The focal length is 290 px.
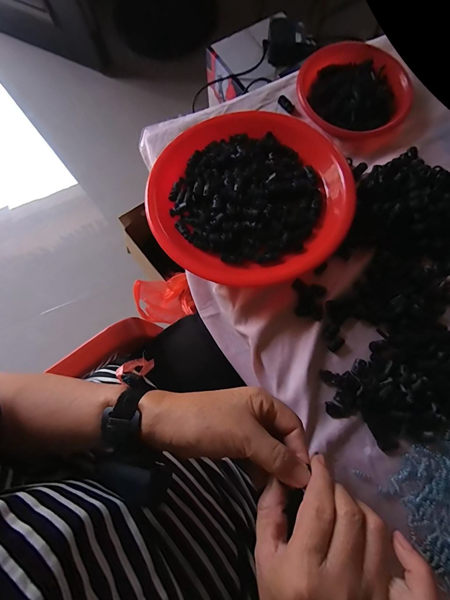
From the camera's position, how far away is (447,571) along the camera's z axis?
0.973 feet

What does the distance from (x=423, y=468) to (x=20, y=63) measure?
1586 mm

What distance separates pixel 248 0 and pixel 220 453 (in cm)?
132.4

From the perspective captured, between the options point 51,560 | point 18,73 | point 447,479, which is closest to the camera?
point 51,560

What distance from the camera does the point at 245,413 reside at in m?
0.239

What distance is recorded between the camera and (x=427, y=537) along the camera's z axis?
11.95 inches

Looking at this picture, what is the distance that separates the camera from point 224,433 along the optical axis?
22.6 cm

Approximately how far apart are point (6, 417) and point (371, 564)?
0.306m

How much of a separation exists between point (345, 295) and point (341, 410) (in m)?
0.138

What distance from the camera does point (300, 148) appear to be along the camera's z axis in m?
0.390

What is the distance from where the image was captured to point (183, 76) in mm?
1115

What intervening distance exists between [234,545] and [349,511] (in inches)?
6.49

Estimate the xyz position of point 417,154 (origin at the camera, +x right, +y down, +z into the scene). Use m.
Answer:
(0.270, -0.204, 0.401)

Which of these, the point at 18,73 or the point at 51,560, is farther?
the point at 18,73

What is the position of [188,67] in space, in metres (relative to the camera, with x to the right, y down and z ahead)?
(-0.139, -0.891, 1.093)

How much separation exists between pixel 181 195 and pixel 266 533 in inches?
14.62

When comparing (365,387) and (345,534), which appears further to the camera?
(365,387)

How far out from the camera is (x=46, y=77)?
106.2cm

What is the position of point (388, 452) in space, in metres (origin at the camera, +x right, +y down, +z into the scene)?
(0.186, 0.173, 0.324)

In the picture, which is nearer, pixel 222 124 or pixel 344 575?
pixel 344 575

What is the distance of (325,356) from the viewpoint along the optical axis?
0.349 metres

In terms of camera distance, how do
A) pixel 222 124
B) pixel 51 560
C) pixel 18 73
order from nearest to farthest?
pixel 51 560
pixel 222 124
pixel 18 73

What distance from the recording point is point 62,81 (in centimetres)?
108.0
